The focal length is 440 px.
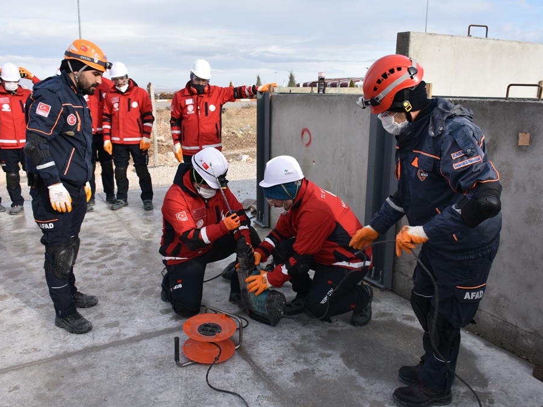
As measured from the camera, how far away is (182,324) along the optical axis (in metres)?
3.51

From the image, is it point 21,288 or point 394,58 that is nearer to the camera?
point 394,58

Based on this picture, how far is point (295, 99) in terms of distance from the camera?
5.04 meters

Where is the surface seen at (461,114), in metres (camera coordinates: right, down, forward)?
(0.96, -0.45, 2.24)

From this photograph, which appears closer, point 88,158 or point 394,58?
point 394,58

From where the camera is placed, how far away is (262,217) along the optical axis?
601cm

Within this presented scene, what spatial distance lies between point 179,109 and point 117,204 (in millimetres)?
1893

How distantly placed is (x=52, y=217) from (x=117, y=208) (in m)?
3.61

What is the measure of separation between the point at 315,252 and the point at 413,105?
1358 millimetres

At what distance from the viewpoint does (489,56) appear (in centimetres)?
684

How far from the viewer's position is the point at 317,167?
190 inches

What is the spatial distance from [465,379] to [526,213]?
1128mm

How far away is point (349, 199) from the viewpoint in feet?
14.4

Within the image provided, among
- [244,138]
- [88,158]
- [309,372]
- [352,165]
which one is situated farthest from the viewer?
[244,138]

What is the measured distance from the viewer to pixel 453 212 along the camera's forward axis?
2.08m

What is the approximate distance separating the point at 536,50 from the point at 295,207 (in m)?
6.32

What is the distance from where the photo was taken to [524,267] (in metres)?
2.92

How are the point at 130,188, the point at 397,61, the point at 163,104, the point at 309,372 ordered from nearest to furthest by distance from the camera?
1. the point at 397,61
2. the point at 309,372
3. the point at 130,188
4. the point at 163,104

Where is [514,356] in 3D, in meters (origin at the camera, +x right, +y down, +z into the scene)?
(1.67, 1.05, 3.07)

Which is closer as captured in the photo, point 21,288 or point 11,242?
point 21,288

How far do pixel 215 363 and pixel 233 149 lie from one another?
38.6 feet

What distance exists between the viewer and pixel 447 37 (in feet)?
19.9

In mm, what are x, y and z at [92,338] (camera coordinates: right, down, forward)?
(-1329, 1006, 3302)
